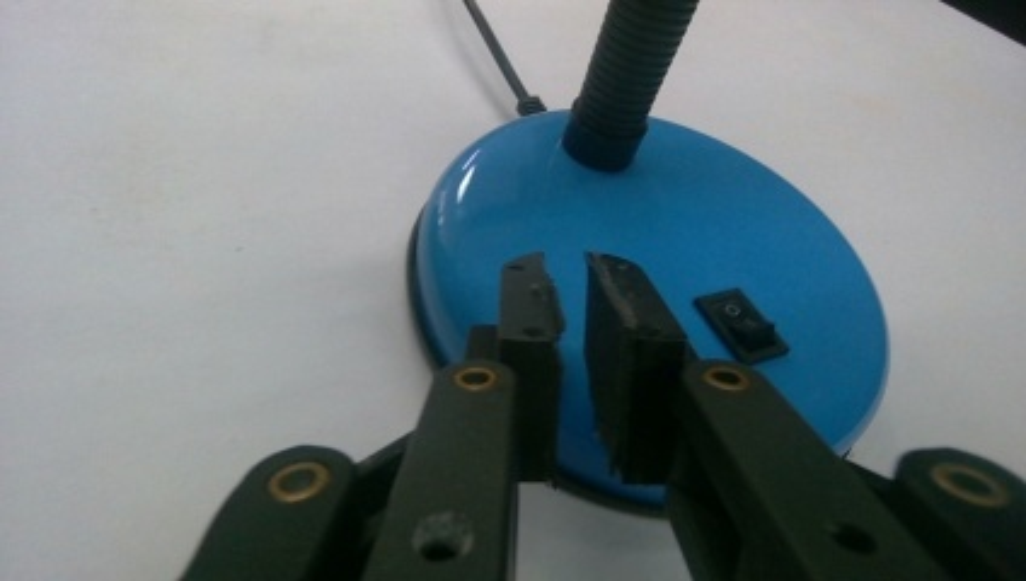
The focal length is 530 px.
[request] In the real world, how long is the rocker switch?
[reply] 1.9 cm.
